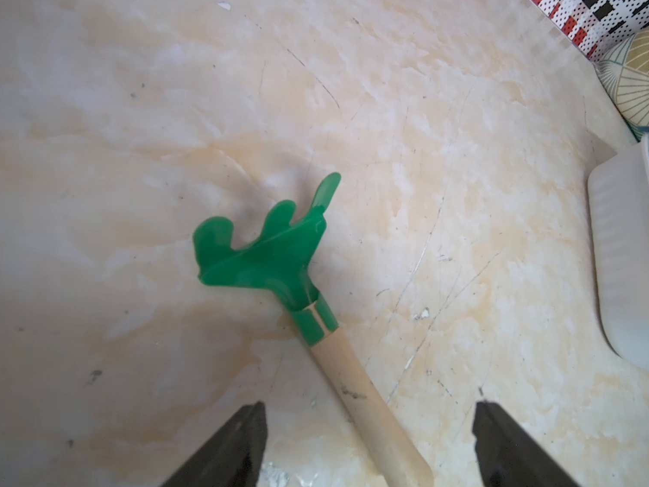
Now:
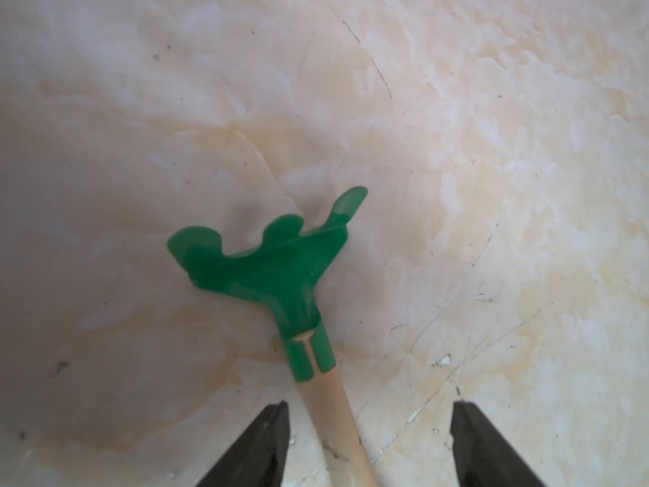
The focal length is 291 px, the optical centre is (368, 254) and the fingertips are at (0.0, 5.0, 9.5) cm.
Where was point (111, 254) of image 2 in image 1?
[124, 268]
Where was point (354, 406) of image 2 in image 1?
[360, 361]
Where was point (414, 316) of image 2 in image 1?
[392, 281]
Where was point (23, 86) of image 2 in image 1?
[16, 133]
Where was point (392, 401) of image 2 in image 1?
[389, 354]
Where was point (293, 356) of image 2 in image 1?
[301, 328]
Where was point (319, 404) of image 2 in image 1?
[333, 358]
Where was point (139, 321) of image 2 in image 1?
[160, 323]
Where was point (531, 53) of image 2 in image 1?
[442, 60]
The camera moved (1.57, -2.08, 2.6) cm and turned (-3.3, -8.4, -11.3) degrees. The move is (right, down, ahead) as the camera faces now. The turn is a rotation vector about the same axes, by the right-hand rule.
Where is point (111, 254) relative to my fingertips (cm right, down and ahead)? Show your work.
In image 1: (124, 268)
Lens distortion: small
With the camera's turn undone = (124, 268) rotated by (3.3, 8.4, 11.3) degrees = (192, 211)
Shift in x = 192 − 111 = 81 px
Pixels from centre = 192 − 368 = -176 px
Depth = (focal length × move right − pixels from centre × move ahead) ÷ shift = (291 × 1.57 − (-176) × 2.6) ÷ 81 = (456.87 − (-457.6)) ÷ 81 = 914.47 ÷ 81 = 11.3 cm
Right of the camera = (x − centre x) × depth ÷ focal length = (111 − 368) × 11.3 ÷ 291 = -10.0 cm
Down from the camera = (y − centre y) × depth ÷ focal length = (254 − 254) × 11.3 ÷ 291 = 0.0 cm
Offset = (right, down, depth) − fingertips = (-10.0, 0.0, 11.3) − (0.0, 5.0, 9.5) = (-10.0, -5.0, 1.8) cm
Between the fingers? no
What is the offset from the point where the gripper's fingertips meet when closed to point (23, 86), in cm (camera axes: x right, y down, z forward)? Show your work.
In image 1: (16, 133)
Lens distortion: small
With the camera's turn undone = (16, 133) rotated by (3.3, 8.4, 11.3) degrees = (124, 76)
Shift in x = 124 − 23 = 101 px
Pixels from centre = 124 − 368 = -244 px
Depth = (focal length × move right − pixels from centre × move ahead) ÷ shift = (291 × 1.57 − (-244) × 2.6) ÷ 101 = (456.87 − (-634.4)) ÷ 101 = 1091.27 ÷ 101 = 10.8 cm
Right of the camera ≈ -12.9 cm
Down from the camera ≈ -5.8 cm
Offset = (right, down, depth) − fingertips = (-12.9, -5.8, 10.8) − (0.0, 5.0, 9.5) = (-12.9, -10.8, 1.3) cm
Between the fingers? no
